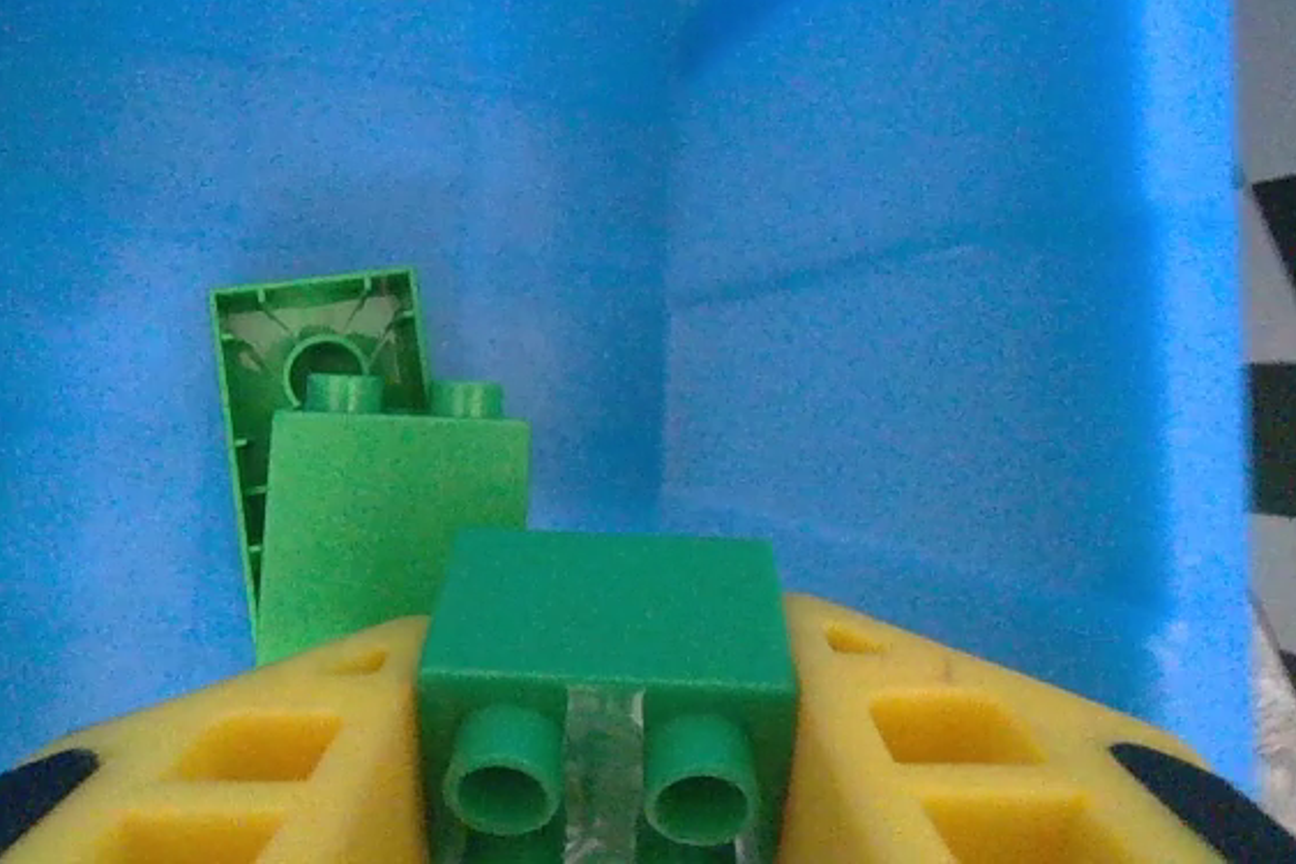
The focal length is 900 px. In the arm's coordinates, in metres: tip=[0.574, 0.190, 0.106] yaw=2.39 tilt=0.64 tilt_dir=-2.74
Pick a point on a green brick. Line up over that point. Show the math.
Green brick: at (609, 643)
Going straight down, the gripper lands at: (601, 652)
Error right in the image ≈ -0.005 m
Error up in the image ≈ 0.005 m
Image right, in the arm's axes = (cos(yaw), sin(yaw)) = (cos(2.39), sin(2.39)) = (-0.731, 0.683)
Image up, in the arm's axes = (-sin(yaw), cos(yaw)) = (-0.683, -0.731)
Move = error right * image right + error up * image up = -0.005 * (-0.731, 0.683) + 0.005 * (-0.683, -0.731) = (0.000, -0.007) m
New position = tip + move = (0.574, 0.190) + (0.000, -0.007) = (0.574, 0.183) m
Length of the move = sqrt(0.000^2 + (-0.007)^2) = 0.007 m
Lined up before the move (within 0.02 m)? 0.007 < 0.02, so yes
